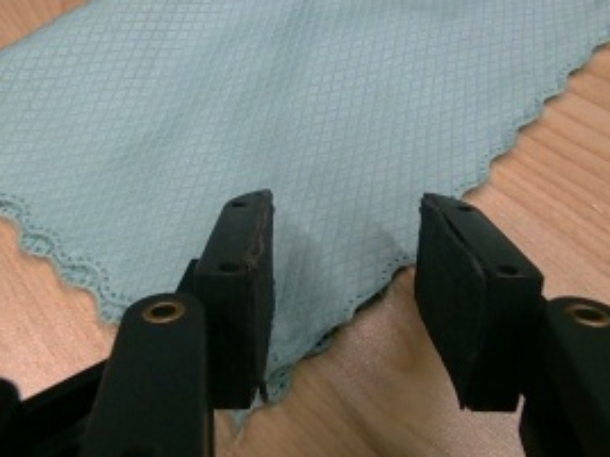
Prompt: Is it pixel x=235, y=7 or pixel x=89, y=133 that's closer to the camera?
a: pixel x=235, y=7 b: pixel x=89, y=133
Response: b: pixel x=89, y=133

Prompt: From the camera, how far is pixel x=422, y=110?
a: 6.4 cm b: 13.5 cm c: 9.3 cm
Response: b: 13.5 cm

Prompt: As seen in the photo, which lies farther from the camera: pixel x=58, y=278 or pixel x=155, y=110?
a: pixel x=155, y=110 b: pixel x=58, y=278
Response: a: pixel x=155, y=110

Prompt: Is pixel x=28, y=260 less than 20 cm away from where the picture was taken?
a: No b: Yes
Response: b: Yes

